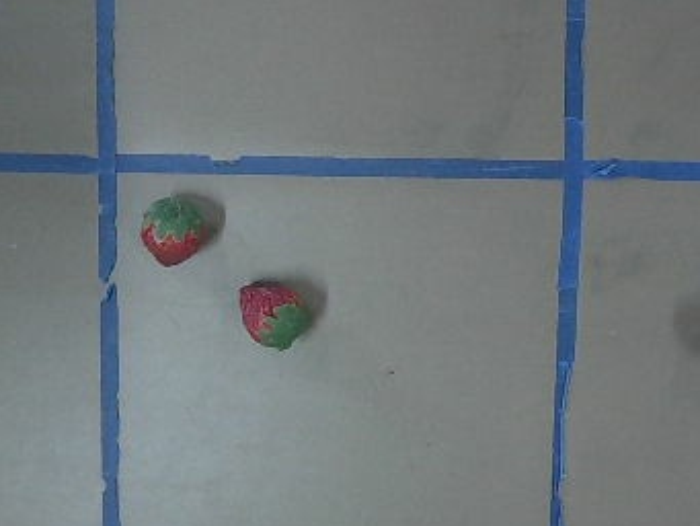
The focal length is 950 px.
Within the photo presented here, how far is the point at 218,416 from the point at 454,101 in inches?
8.20

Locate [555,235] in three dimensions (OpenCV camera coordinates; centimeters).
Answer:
(10.6, -1.4, 48.7)

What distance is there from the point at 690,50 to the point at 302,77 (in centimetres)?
19.8

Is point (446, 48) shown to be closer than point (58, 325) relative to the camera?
Yes

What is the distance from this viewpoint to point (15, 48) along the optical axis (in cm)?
51.0

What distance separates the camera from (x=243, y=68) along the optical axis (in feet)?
1.63

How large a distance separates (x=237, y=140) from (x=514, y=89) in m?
0.15

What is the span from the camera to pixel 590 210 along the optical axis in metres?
0.48

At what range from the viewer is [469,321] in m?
0.50

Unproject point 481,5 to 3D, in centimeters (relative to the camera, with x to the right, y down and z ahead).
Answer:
(6.6, -13.1, 47.8)

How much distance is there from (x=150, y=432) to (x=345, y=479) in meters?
0.11

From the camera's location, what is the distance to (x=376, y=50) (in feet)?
1.60

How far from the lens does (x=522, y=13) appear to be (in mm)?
476

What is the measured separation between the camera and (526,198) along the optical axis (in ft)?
1.60

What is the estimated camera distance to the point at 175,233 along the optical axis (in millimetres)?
483

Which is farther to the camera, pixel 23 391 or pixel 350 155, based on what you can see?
pixel 23 391

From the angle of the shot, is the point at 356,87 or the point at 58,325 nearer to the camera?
the point at 356,87

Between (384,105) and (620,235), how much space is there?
139mm

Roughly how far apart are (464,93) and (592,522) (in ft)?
0.78

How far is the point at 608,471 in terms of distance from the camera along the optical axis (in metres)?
0.50

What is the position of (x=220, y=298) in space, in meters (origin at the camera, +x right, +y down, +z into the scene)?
(-0.068, 0.019, 0.513)
